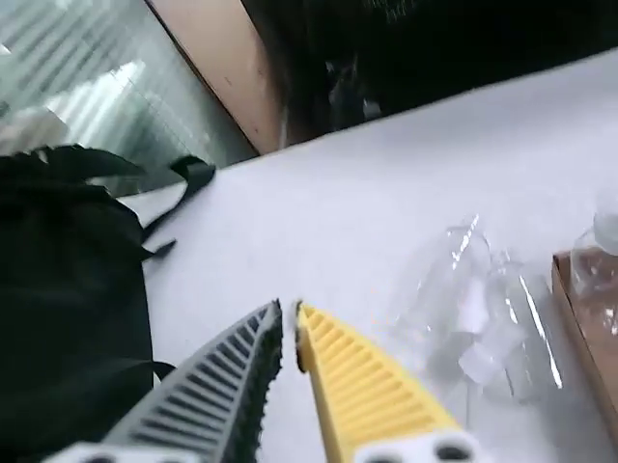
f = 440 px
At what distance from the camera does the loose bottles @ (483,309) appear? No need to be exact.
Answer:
Approximately 30 centimetres
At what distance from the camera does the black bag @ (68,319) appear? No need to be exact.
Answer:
Approximately 35 centimetres
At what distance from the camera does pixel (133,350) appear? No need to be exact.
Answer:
Approximately 36 centimetres
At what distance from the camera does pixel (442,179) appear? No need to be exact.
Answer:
Approximately 36 centimetres
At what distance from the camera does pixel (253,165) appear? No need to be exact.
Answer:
Approximately 43 centimetres
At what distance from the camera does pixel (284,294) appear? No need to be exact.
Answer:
Approximately 35 centimetres
